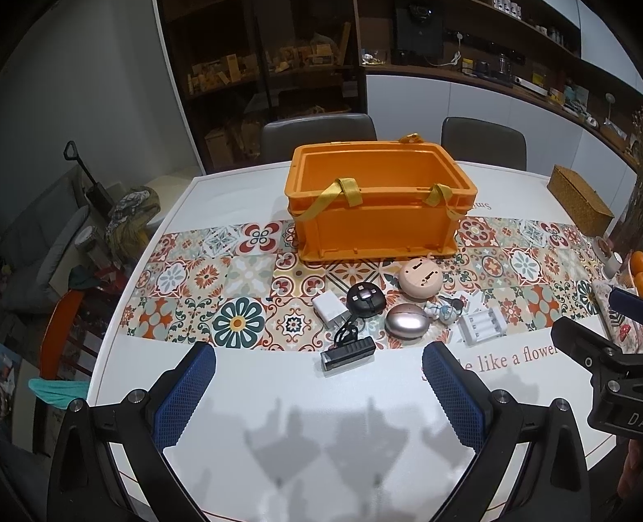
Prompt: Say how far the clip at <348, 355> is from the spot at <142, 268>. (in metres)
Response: 0.506 m

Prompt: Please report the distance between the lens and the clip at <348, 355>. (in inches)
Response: 11.9 in

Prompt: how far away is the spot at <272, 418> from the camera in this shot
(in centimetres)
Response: 27.6 cm

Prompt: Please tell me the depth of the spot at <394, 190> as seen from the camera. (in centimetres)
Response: 32.7 cm

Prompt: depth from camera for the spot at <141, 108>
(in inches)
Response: 42.7 in

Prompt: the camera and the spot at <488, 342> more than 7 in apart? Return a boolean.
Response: true

